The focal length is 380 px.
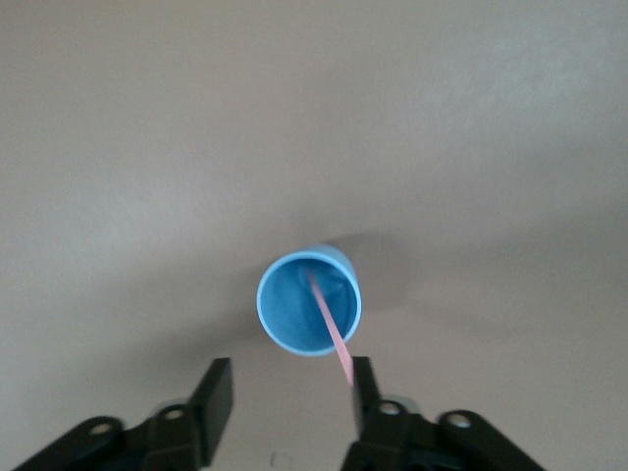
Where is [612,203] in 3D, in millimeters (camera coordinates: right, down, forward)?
(271, -31, 344)

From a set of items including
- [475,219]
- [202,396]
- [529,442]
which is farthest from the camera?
[529,442]

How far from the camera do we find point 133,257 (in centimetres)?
41.1

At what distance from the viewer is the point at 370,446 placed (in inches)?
3.60

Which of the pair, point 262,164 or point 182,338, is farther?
point 182,338

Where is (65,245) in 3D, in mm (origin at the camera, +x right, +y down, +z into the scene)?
(-279, 10, 419)

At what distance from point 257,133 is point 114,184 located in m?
0.17

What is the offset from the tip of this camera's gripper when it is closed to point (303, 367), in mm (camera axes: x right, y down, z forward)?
(-3, 80, 242)

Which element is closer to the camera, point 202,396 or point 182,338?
point 202,396

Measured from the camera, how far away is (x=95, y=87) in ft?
1.27

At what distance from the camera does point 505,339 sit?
1.229 ft

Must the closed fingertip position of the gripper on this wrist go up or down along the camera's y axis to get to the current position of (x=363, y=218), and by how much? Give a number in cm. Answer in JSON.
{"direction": "up", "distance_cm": 7.8}

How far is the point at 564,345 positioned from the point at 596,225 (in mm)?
120

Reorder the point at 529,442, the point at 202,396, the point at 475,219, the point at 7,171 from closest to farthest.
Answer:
the point at 202,396, the point at 475,219, the point at 529,442, the point at 7,171

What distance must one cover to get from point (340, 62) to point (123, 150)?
0.24 meters

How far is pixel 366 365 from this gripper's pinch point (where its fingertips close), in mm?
37

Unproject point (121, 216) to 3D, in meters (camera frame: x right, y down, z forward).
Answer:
(-0.209, -0.022, 0.405)

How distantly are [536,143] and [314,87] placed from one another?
0.21 metres

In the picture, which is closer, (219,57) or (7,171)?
(219,57)

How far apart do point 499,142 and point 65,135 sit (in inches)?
17.27

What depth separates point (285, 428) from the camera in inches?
16.53

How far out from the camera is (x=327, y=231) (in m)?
0.38

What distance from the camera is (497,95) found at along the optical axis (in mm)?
342

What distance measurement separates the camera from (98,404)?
1.462 ft

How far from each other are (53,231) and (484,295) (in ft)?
1.52

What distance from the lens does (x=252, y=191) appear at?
383mm

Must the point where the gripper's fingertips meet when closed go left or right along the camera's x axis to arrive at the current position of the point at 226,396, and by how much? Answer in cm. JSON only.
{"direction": "left", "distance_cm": 2.4}
